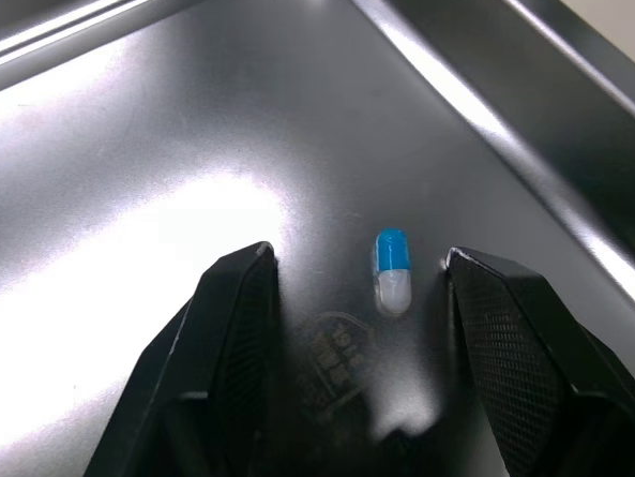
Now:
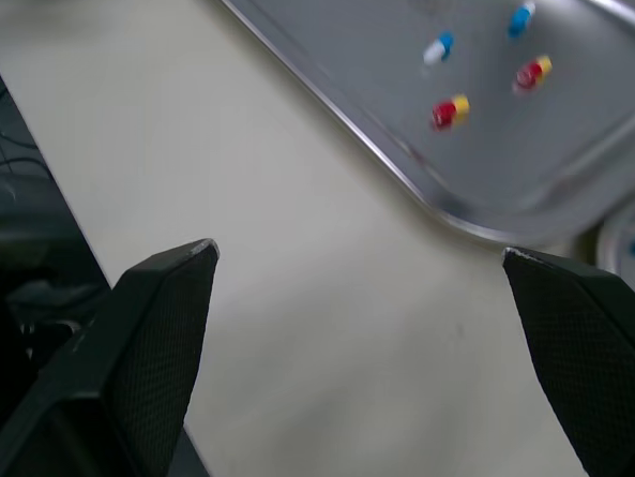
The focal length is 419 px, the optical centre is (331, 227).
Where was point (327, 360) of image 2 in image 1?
out of view
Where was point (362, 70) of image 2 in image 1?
out of view
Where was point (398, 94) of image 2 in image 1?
out of view
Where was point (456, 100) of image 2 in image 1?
out of view
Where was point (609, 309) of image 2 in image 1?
on the gripper
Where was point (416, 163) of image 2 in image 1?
out of view
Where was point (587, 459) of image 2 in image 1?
on the gripper
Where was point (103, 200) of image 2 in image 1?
out of view
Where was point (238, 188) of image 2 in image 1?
out of view
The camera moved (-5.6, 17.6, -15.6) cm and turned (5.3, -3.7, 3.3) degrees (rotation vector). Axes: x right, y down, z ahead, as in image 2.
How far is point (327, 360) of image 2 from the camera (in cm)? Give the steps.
Same point in image 1: out of view, so can't triangulate
Depth ≈ 15.7 cm
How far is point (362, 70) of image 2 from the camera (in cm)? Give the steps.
Same point in image 1: out of view, so can't triangulate
Depth ≈ 22.5 cm
